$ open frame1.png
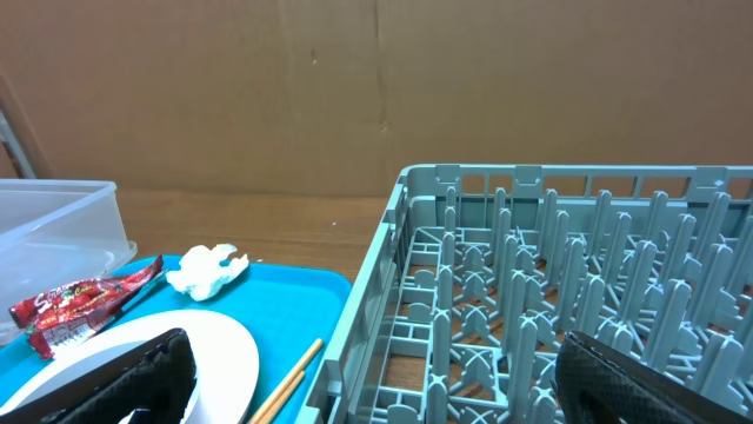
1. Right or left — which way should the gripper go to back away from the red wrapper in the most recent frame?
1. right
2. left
1
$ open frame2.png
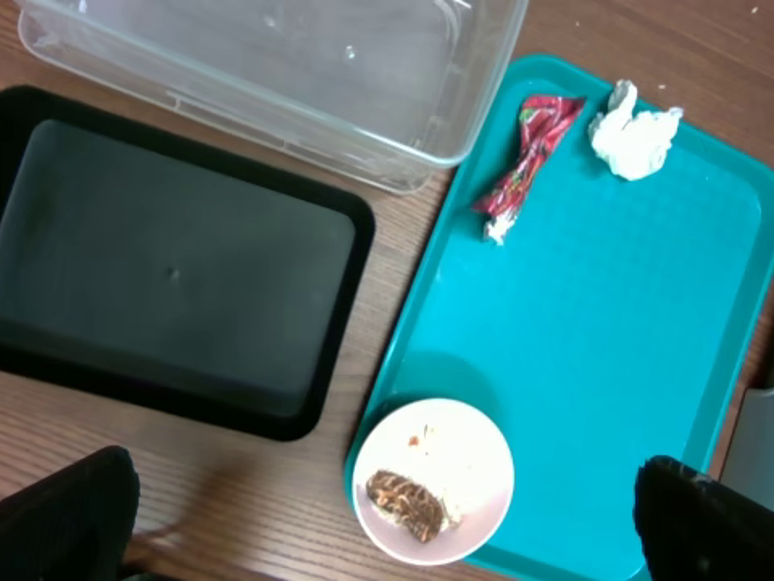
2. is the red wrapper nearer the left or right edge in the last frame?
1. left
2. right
2
